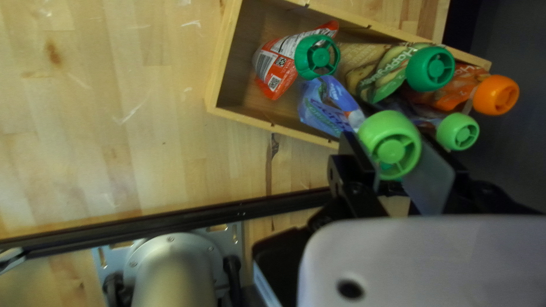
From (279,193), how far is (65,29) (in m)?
0.306

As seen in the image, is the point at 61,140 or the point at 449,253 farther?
the point at 61,140

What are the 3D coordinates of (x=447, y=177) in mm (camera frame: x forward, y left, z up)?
(127, -77, -12)

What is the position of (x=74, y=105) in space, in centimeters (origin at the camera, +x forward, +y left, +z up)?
(31.2, 20.1, 4.5)

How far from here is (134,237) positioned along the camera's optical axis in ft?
1.193

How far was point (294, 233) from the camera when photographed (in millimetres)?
114

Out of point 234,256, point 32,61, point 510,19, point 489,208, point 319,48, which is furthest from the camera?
point 510,19

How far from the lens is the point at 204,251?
40.0cm

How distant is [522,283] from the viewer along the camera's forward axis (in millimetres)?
65

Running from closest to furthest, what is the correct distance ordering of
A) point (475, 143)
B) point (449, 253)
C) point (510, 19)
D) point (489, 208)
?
point (449, 253) < point (489, 208) < point (510, 19) < point (475, 143)

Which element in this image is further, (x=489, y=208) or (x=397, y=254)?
(x=489, y=208)

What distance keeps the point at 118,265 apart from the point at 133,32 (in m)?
0.284

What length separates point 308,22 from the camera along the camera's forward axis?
0.337 m

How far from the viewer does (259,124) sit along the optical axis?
11.93 inches

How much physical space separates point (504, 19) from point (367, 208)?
543 millimetres

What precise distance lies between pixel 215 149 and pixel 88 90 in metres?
0.149

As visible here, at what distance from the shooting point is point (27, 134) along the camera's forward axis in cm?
30.9

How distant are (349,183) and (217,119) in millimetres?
253

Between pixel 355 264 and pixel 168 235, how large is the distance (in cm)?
34.5

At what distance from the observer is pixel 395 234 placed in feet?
0.282

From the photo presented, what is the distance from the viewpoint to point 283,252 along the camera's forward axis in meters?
0.104

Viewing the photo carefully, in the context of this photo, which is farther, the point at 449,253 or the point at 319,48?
the point at 319,48

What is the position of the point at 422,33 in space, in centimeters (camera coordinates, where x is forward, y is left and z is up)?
(39.1, -20.4, 15.1)
